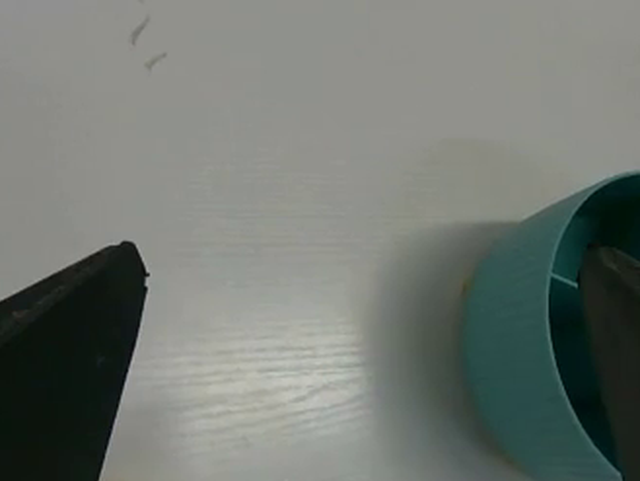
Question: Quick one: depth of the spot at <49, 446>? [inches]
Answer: 4.6 inches.

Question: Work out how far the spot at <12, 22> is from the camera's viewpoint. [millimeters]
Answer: 352 millimeters.

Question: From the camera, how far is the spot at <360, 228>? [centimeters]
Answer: 38.7 centimeters.

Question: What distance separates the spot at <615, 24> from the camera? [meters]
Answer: 0.484 meters.

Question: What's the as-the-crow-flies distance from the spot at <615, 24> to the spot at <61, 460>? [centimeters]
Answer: 46.8 centimeters.

